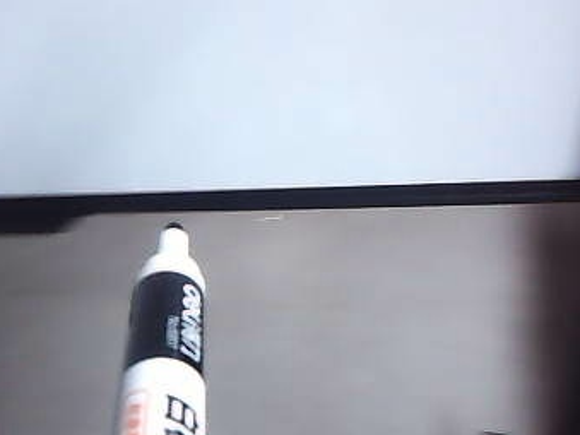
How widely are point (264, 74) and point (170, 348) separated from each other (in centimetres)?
33.5

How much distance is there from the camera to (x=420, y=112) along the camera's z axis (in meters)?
0.457

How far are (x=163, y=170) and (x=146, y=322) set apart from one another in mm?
363

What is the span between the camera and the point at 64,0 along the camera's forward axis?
16.84 inches

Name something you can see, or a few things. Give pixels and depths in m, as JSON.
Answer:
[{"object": "marker pen", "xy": [161, 408], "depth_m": 0.116}]

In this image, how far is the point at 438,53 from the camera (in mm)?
435

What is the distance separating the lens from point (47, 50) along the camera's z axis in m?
0.446

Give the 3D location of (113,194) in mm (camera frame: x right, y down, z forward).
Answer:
(-116, -15, 505)

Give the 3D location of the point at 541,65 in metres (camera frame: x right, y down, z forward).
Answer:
(0.133, -0.080, 0.436)

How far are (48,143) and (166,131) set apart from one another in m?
0.078

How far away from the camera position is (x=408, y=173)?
1.581 feet

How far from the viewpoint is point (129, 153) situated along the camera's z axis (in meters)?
0.486

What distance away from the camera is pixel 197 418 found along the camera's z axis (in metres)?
0.119

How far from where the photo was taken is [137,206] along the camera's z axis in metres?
0.510
